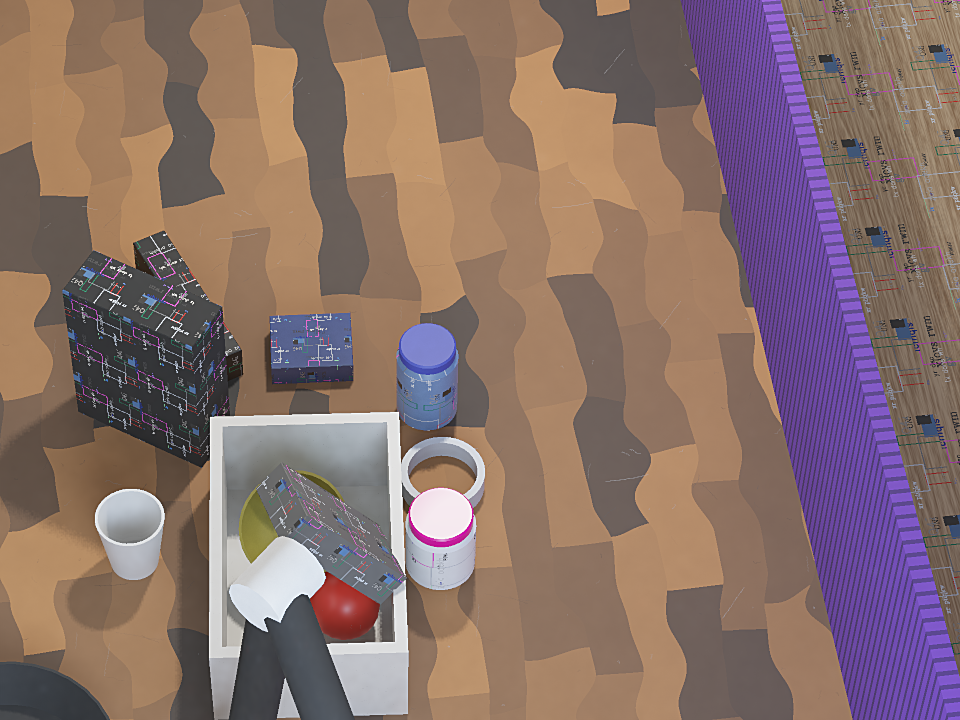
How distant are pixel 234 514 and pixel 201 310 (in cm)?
24.4

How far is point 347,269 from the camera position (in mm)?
3715

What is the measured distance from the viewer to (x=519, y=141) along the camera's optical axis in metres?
3.838

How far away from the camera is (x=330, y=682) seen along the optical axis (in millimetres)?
2844

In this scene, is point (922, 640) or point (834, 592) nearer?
point (922, 640)

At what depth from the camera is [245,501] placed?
11.529 feet

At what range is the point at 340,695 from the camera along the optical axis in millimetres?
2845

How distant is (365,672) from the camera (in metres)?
3.292

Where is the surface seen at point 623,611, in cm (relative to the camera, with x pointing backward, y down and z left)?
(-344.2, 26.7, -15.2)

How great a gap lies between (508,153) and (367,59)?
0.734 feet

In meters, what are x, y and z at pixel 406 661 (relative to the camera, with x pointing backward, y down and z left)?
(-3.278, 0.305, 0.074)

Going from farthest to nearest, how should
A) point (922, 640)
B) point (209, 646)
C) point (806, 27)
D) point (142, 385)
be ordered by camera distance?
point (806, 27) > point (142, 385) > point (209, 646) > point (922, 640)

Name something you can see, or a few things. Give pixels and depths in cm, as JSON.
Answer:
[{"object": "cup", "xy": [131, 532], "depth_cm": 347.0}]

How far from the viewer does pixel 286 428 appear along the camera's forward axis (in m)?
3.438

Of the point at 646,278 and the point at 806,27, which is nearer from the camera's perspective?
the point at 646,278

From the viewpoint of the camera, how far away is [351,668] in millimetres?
3284

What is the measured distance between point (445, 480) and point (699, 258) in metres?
0.429

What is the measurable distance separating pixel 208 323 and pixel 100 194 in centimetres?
44.5
